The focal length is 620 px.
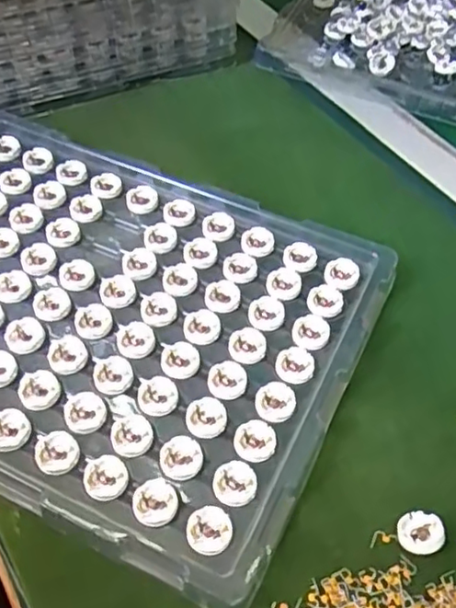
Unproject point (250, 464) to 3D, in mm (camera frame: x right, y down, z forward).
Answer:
(12, 88, 338)

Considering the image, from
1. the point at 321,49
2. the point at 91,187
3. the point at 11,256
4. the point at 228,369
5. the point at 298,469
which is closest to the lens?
the point at 298,469

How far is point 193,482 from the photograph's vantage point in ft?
1.089

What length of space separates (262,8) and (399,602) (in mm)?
526

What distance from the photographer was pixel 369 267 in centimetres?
43.0

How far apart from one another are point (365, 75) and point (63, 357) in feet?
1.303

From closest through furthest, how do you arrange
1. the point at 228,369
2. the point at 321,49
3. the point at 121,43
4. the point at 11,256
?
the point at 228,369, the point at 11,256, the point at 121,43, the point at 321,49

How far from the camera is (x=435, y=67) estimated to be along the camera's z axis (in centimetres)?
61.4

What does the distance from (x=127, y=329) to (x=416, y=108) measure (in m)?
0.352

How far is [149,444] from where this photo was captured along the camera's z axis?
34.4 cm

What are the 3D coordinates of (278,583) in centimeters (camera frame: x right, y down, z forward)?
(2.5, 13.9, 30.6)

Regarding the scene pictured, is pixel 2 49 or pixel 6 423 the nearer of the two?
pixel 6 423

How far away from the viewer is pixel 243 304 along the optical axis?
40.7 cm

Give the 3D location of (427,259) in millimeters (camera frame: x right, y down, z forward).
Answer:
(142, -31, 444)

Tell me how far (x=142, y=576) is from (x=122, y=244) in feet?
0.727

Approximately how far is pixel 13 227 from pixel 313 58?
0.323 m

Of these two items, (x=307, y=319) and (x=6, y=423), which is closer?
(x=6, y=423)

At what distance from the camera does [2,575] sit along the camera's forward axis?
0.309m

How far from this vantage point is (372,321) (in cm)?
40.0

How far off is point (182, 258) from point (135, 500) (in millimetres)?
174

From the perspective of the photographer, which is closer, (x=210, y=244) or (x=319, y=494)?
(x=319, y=494)

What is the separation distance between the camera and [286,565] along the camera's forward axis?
1.022 ft

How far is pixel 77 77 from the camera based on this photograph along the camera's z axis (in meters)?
0.540
